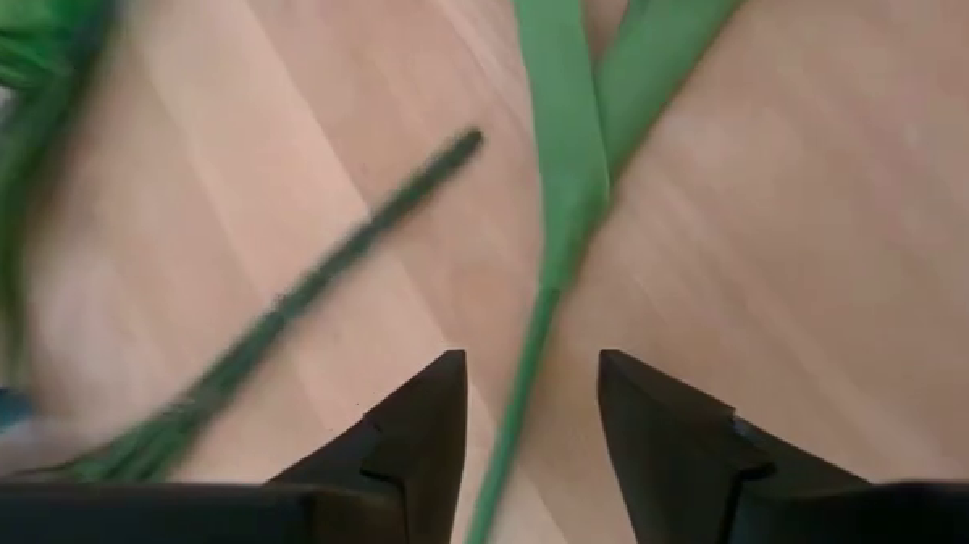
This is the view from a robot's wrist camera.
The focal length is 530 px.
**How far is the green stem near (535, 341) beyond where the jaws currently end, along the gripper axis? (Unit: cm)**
1.7 centimeters

